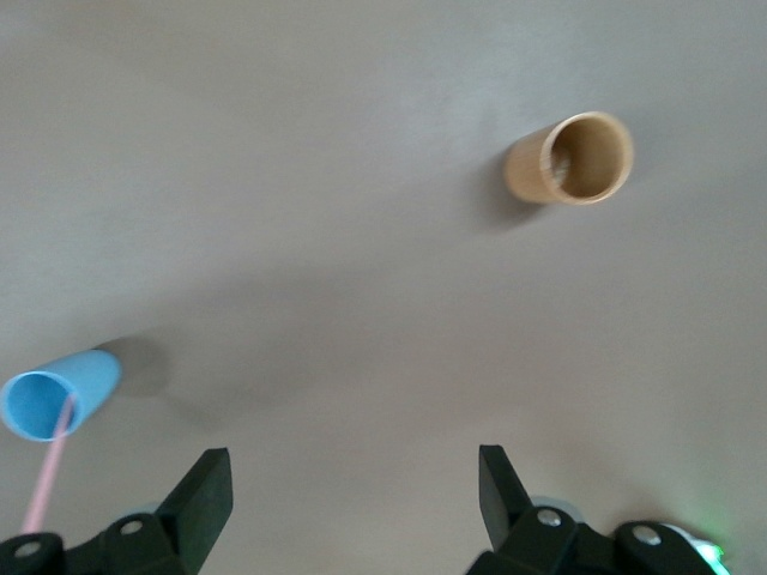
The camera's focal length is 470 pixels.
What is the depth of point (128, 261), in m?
0.554
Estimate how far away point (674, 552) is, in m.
0.092
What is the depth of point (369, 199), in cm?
54.4
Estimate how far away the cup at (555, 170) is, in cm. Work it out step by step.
Actual span ≈ 14.2 cm
Opposite edges: (509, 189), (631, 140)
Apparent span = √((631 − 509)² + (189 − 140)²) = 131 px
Distance from the camera = focal length × actual span ÷ apparent span = 470 × 14.2 ÷ 131 = 50.9 cm
